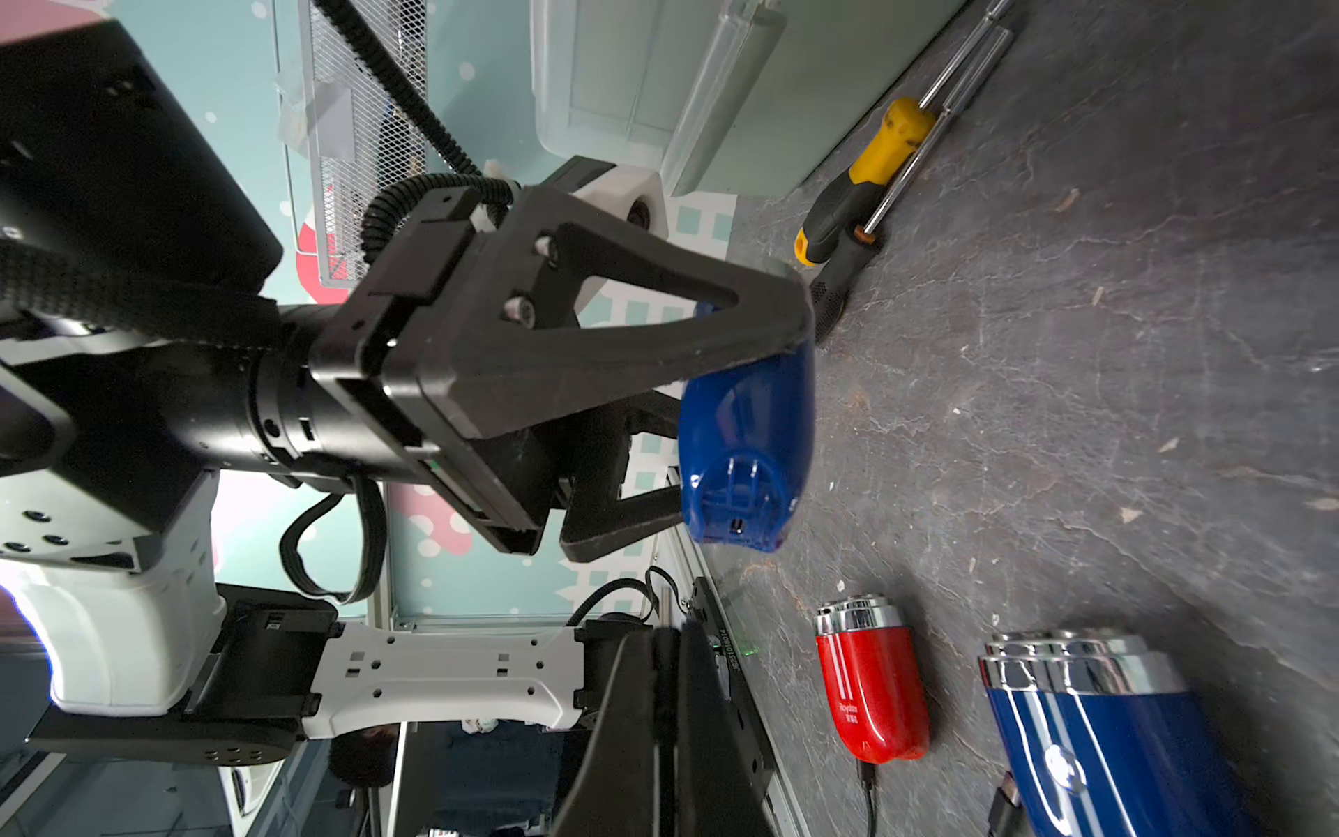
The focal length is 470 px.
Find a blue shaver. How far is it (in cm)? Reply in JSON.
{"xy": [746, 413], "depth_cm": 10.6}
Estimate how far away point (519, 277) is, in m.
0.106
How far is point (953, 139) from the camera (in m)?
0.242
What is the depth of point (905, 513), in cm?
25.5
